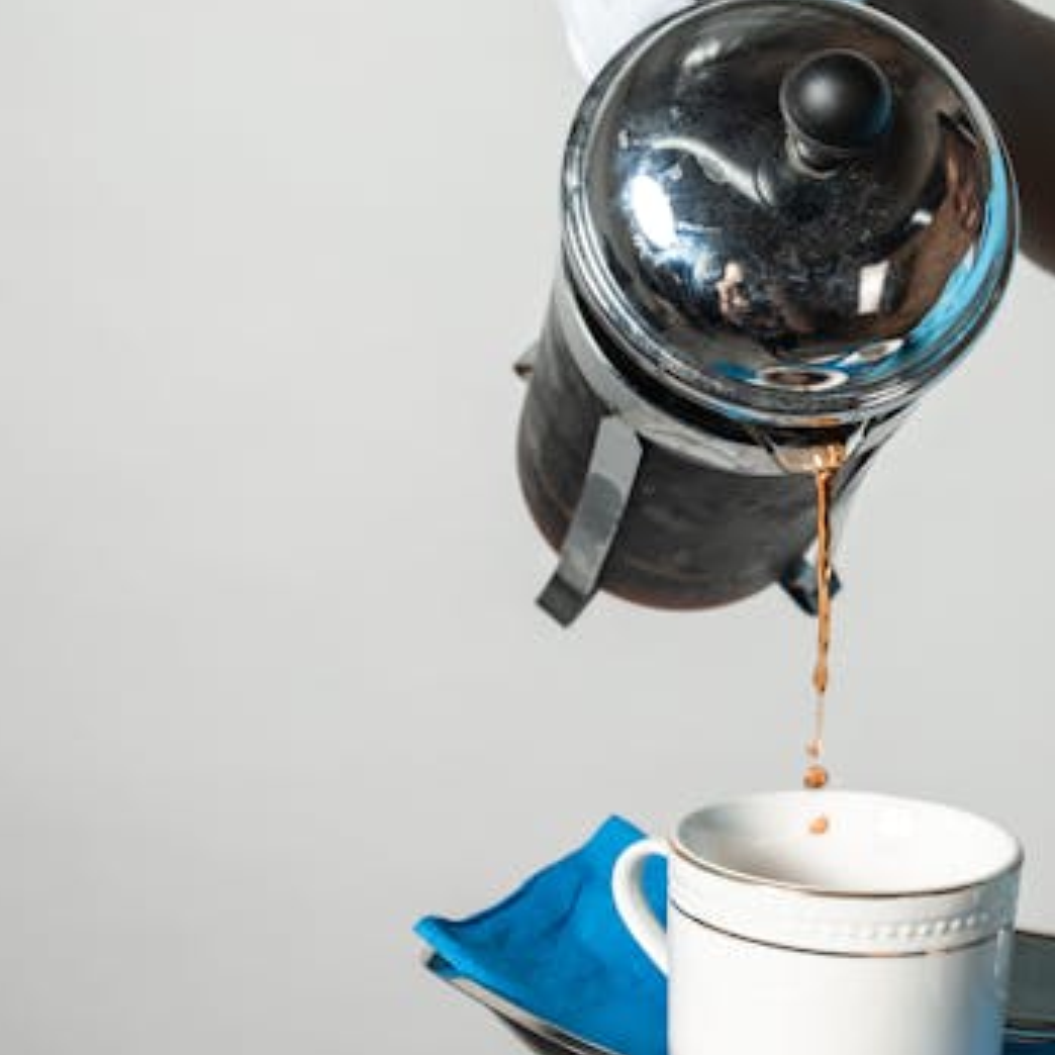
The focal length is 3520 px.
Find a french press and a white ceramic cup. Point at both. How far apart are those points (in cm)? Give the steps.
French press: at (750, 286), depth ≈ 83.1 cm
White ceramic cup: at (835, 953), depth ≈ 84.2 cm
Offset across the image ≈ 16.0 cm
Depth offset = 84.2 - 83.1 = 1.1 cm
Total distance = sqrt(offset across the image^2 + depth offset^2) = sqrt(16.0^2 + 1.1^2) = 16.0 cm
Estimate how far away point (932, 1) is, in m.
1.136
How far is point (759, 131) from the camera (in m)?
0.835
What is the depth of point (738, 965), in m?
0.848
